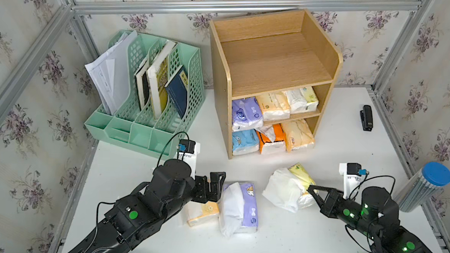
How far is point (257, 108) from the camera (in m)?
0.868
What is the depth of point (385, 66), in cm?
118.3
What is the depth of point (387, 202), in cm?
57.8
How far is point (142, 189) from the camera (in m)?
0.560
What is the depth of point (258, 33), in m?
0.923
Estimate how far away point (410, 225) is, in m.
0.863
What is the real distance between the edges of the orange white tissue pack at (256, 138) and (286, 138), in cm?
10.4
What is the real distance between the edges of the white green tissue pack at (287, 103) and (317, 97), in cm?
9.9
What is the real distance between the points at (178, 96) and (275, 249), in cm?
60.2
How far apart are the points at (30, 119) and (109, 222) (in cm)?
50.1
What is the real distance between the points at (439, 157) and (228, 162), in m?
0.702
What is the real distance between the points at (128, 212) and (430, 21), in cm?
108.2
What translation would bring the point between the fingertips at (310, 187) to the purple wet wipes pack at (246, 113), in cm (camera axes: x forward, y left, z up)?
7.7, 17.2, 20.3
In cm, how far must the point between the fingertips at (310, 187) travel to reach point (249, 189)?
19.1
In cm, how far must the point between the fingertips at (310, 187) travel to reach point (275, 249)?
21.9
